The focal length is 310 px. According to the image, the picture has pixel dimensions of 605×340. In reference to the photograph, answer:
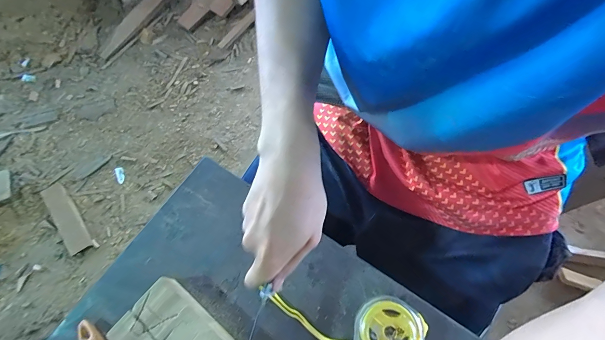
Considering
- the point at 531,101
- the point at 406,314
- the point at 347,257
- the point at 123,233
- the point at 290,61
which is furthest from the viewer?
the point at 123,233

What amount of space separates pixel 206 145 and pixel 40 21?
0.964 meters

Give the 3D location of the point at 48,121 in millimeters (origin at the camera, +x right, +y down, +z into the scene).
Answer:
(-1065, -201, 1309)

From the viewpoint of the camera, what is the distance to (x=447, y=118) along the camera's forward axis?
266 millimetres

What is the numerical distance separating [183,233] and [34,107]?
4.678 ft

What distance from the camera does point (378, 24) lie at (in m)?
0.218

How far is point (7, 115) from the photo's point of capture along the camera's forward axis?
1.334m

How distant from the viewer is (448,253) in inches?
15.98

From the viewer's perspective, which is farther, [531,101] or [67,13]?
[67,13]

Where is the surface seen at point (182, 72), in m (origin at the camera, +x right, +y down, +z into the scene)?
(-0.537, -0.437, 1.395)

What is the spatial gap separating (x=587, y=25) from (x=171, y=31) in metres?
1.618

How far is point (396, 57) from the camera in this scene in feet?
0.738

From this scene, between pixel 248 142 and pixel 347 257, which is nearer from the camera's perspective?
pixel 347 257

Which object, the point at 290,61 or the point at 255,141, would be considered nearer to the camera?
the point at 290,61

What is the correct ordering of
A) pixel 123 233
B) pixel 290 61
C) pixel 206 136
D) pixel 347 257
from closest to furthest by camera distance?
pixel 290 61, pixel 347 257, pixel 123 233, pixel 206 136

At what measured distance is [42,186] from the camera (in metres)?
1.207

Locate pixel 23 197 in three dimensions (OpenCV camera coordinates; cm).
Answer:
(-105.4, 10.3, 118.0)

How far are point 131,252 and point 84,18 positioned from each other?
1.611 m

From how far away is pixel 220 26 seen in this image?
145.3 centimetres

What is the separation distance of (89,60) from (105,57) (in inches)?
2.86

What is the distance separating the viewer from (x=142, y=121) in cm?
130.5

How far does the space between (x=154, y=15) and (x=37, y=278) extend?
3.946 feet

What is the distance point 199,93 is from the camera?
135.2 cm
